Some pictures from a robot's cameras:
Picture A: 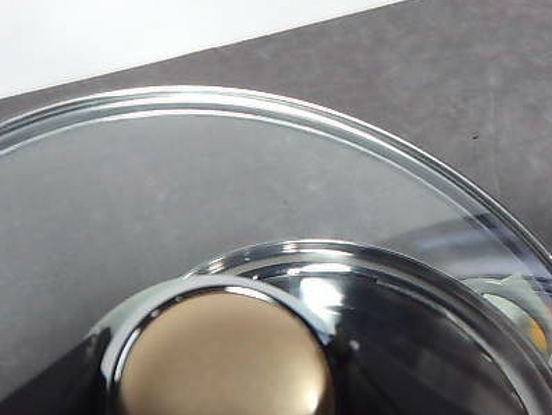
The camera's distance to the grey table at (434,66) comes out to 0.81 m.
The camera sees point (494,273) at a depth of 0.19 m.
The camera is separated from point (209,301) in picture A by 0.11 m.
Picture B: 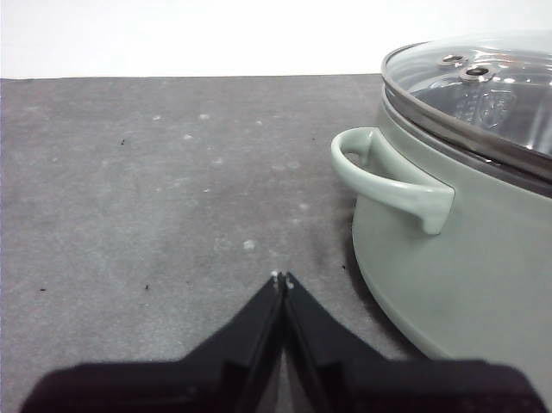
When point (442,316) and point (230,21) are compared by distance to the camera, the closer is point (442,316).
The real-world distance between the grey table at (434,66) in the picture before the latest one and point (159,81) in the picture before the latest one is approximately 0.34 m.
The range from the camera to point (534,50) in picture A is 0.84 m.
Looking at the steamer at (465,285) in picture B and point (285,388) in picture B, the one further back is point (285,388) in picture B.
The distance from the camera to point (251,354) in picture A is 0.11 m.
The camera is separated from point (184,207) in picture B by 0.37 m.
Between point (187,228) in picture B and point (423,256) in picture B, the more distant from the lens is point (187,228) in picture B.
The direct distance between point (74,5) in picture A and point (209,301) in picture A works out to 0.67 m.
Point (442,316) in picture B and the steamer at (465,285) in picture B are 0.03 m apart.
